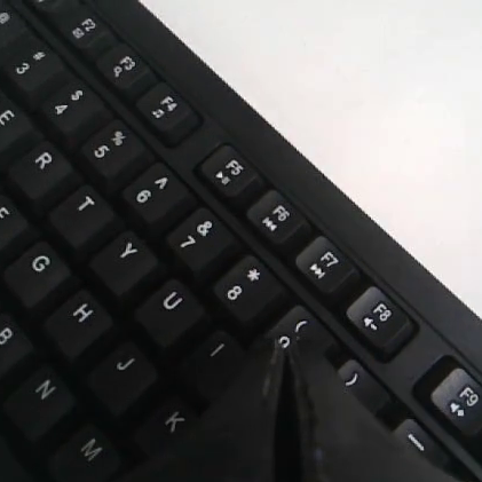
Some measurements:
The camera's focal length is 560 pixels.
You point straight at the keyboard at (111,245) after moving 4.6 centimeters left and 2.2 centimeters up.
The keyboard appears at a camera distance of 15.4 centimeters.
